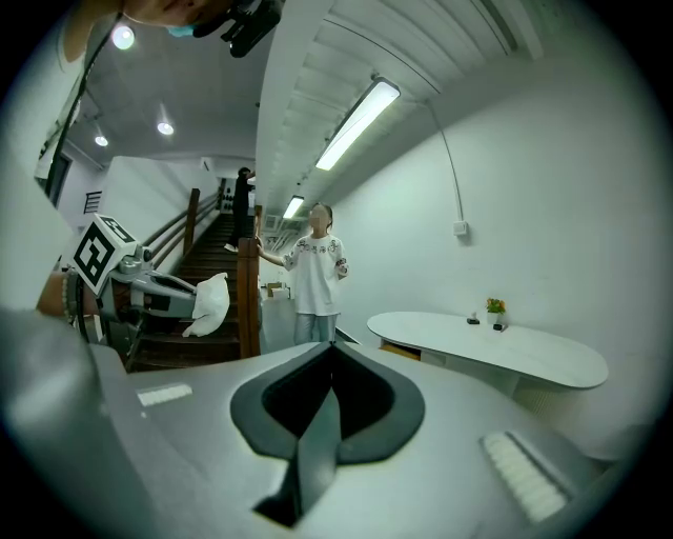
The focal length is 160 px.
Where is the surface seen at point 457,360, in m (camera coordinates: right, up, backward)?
(0.492, -0.386, -0.492)

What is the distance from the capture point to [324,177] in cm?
255.0

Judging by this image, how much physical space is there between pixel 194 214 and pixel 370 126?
3.495 meters

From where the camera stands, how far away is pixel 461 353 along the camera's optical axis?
0.488 m

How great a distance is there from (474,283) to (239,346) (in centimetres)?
209.9

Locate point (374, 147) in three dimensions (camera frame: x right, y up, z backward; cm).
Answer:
(49.8, 149.2, -174.1)

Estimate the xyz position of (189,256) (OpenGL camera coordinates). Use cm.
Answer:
(-271.3, 15.7, -235.0)

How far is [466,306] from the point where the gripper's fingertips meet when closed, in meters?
1.200

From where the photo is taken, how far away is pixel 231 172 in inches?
167.67

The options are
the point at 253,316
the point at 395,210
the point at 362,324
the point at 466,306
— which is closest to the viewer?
the point at 466,306

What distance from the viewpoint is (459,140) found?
0.842m

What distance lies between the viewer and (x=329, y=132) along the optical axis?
155.0 centimetres

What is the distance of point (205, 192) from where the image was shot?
10.992 ft

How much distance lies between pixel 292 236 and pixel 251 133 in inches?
125.68

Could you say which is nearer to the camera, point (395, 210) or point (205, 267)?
point (395, 210)

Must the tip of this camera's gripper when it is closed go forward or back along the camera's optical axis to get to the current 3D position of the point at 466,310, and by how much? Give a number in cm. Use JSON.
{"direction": "forward", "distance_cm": 77.2}

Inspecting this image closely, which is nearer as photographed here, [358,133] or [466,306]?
[466,306]

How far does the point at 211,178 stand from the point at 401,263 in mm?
5557

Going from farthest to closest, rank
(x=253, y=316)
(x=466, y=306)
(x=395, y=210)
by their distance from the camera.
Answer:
(x=395, y=210) → (x=253, y=316) → (x=466, y=306)

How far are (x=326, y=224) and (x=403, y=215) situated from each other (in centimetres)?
73.7

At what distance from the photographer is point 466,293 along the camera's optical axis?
89.2cm

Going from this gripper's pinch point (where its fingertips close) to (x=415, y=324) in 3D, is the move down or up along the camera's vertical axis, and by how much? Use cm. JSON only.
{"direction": "down", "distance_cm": 30.3}

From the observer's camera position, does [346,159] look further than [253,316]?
Yes

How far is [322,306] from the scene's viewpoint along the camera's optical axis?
1.290 metres

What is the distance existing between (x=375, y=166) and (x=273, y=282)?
215.15 inches

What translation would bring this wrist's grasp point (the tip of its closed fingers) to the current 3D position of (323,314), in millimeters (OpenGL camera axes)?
(-97, -357, -1179)

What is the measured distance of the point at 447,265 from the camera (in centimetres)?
102.8
